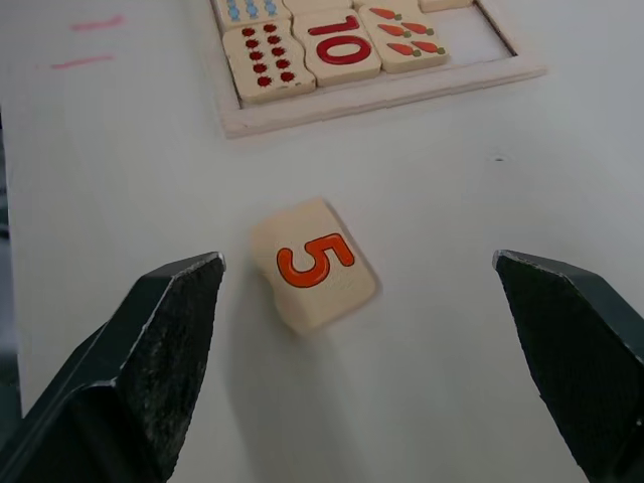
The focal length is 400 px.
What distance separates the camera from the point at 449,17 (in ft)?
0.548

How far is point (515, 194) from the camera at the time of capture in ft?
0.431

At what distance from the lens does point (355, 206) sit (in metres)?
0.126

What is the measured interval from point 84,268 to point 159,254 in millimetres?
22

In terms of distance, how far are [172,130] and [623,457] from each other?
144 millimetres

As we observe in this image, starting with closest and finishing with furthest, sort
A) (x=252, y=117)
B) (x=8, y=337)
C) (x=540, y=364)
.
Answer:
1. (x=540, y=364)
2. (x=8, y=337)
3. (x=252, y=117)

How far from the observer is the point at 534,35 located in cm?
16.7

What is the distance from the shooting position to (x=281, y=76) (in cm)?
14.3

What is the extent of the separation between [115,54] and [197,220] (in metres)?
0.084

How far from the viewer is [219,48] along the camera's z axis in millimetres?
152

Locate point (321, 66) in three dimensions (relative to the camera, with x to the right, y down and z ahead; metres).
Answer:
(-0.001, -0.064, 0.146)

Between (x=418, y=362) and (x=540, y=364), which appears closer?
(x=540, y=364)

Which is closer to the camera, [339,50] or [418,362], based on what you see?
[418,362]

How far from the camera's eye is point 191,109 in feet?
0.463

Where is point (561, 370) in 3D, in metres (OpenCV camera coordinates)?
(0.046, 0.026, 0.076)

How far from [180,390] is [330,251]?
0.193 feet

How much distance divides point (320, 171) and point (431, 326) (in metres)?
0.060

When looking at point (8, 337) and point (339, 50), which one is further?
point (339, 50)

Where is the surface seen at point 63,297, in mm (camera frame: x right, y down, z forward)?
(-73, 16, 109)

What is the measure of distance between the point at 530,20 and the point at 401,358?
15.9cm

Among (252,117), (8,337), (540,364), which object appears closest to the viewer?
(540,364)

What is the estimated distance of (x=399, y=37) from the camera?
0.512 feet

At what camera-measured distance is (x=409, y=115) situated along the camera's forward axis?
145 mm
